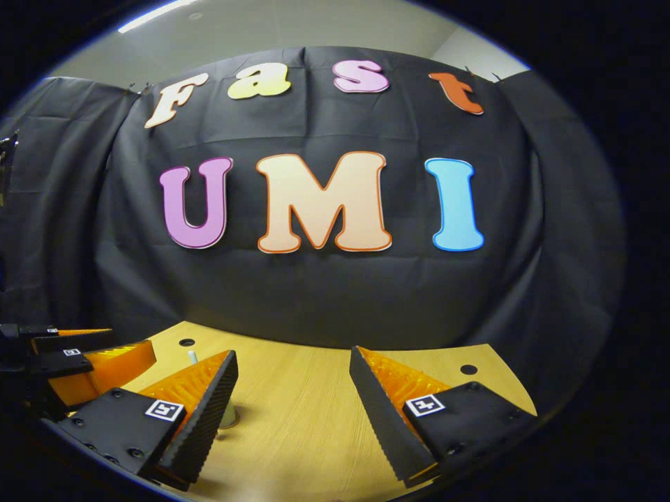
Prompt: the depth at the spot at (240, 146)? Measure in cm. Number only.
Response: 56.1

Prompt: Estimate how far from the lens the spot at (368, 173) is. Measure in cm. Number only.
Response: 55.6

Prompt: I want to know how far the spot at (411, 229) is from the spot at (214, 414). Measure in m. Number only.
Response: 0.600

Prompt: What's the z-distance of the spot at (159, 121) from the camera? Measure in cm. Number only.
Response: 51.0

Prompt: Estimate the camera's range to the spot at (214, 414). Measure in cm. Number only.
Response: 6.7

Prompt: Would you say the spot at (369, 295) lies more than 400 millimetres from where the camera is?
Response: yes

